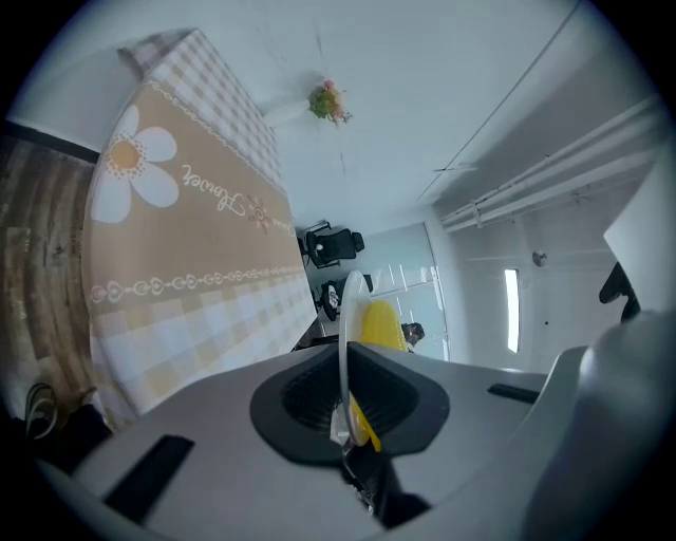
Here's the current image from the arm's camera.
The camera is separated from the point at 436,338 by 261.3 cm.
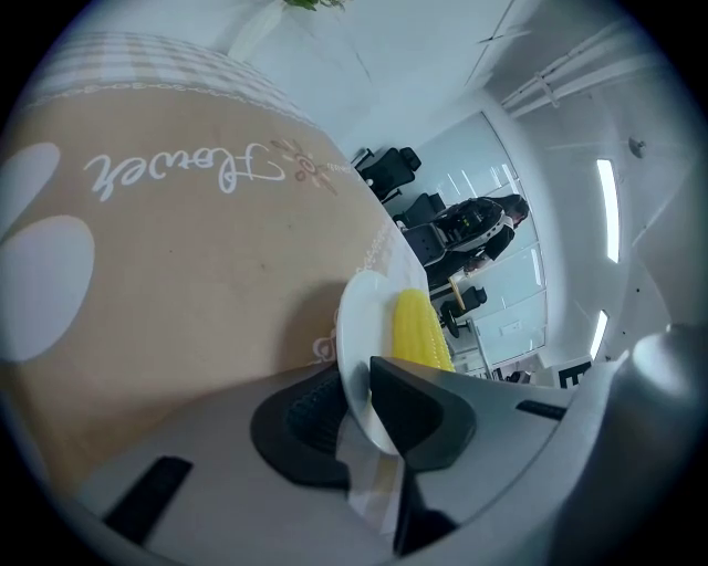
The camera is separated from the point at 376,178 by 197.5 cm.
